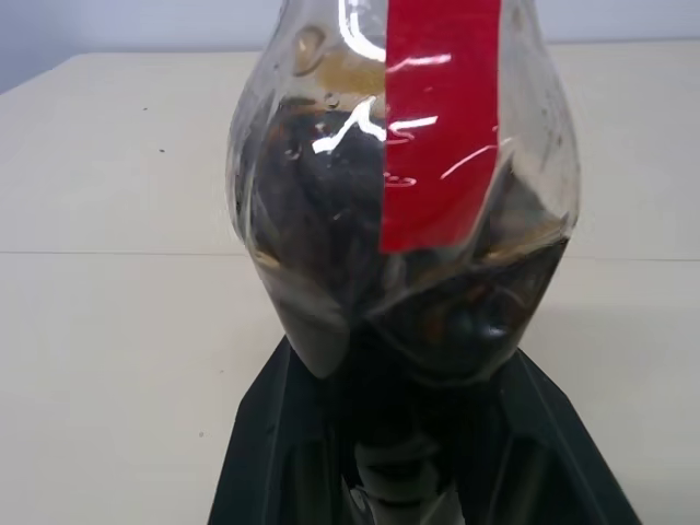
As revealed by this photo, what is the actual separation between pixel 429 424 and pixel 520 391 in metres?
0.01

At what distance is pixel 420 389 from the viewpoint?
6.2 cm

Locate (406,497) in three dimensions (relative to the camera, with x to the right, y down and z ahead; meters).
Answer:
(0.009, 0.039, 0.072)

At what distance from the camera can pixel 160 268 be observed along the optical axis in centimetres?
23.2

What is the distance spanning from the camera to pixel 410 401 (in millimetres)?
63

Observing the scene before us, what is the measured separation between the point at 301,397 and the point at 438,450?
2.3 cm

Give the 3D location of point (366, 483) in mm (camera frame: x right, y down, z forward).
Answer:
(3, 37, 72)

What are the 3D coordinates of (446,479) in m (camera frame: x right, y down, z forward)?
(0.016, 0.036, 0.072)

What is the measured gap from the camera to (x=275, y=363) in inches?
2.90

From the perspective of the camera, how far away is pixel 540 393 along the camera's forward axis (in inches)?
2.65

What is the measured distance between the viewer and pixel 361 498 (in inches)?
2.89

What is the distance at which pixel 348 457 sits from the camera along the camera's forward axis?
0.229 feet

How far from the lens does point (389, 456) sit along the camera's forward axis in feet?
0.22

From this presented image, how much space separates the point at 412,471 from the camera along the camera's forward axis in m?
0.07
